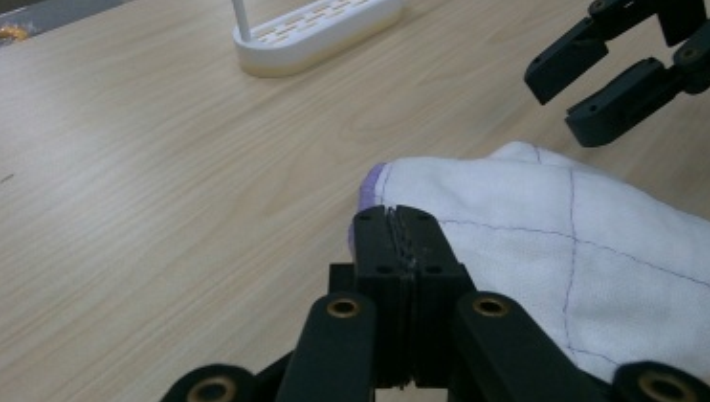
how far is the point at (268, 324) from the cloth at (573, 240) in real life 0.13 metres
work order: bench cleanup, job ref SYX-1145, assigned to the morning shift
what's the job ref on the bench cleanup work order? the job ref is SYX-1145.
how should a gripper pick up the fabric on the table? pinch an edge and lift gently
What's the depth of the cloth at (573, 240) in this frame? 0.16 metres
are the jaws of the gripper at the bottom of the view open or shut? the jaws are shut.
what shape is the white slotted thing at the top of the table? long with rounded ends
